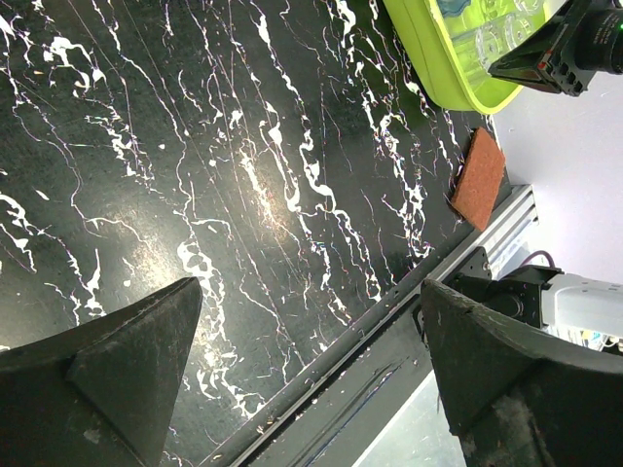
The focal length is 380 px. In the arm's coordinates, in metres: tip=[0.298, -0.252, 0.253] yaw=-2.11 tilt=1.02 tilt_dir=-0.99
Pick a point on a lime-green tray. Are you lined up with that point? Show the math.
Lime-green tray: pixel (416, 18)
Going straight down, the gripper lands at: (154, 257)
Gap right in the picture: about 0.283 m
Gap up in the picture: about 0.292 m
Picture right, in the arm's axes = (cos(yaw), sin(yaw)) = (cos(-2.11), sin(-2.11)) = (-0.513, -0.858)
Picture up, in the arm's axes = (-sin(yaw), cos(yaw)) = (0.858, -0.513)
Move = gap right * picture right + gap up * picture up = 0.283 * (-0.513, -0.858) + 0.292 * (0.858, -0.513) = (0.105, -0.393) m
Target = tip + move = (0.298, -0.252) + (0.105, -0.393) = (0.403, -0.645) m
Distance to move = sqrt(0.105^2 + (-0.393)^2) = 0.407 m
Lined up (within 0.02 m)? 0.407 >= 0.02, so no
